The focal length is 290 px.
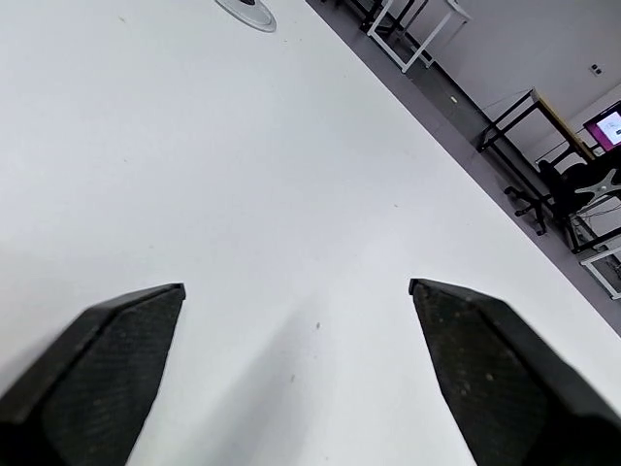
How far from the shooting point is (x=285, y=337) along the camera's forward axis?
0.127 metres

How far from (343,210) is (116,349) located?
15.8cm

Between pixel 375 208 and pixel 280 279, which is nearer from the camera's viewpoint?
pixel 280 279

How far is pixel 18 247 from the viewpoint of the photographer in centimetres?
9.2

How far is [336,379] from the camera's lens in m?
0.131

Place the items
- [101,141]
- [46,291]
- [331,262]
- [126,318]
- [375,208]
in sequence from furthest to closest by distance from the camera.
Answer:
[375,208]
[331,262]
[101,141]
[46,291]
[126,318]

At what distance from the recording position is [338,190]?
206 mm

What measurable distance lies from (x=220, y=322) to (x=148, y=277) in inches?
1.23

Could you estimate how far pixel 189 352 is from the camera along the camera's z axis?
0.104 meters

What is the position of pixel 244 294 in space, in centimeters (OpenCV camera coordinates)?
(-2.6, 1.5, 12.7)

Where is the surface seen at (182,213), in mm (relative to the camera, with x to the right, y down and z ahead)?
(-54, -20, 131)

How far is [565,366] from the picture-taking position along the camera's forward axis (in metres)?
0.052

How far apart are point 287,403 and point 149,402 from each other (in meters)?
0.052

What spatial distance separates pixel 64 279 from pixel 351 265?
132 millimetres

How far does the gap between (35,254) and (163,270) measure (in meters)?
0.038

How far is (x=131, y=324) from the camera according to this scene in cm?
7.1

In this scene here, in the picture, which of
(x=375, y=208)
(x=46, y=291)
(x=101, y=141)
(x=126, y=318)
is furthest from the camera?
(x=375, y=208)

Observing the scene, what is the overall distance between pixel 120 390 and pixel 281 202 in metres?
0.124

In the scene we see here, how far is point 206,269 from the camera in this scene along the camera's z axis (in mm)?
123

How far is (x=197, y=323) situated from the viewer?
0.110 meters

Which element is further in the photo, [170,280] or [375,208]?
[375,208]

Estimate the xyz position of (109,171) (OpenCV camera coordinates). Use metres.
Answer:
(-0.080, -0.036, 0.121)

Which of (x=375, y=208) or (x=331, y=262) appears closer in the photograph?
(x=331, y=262)
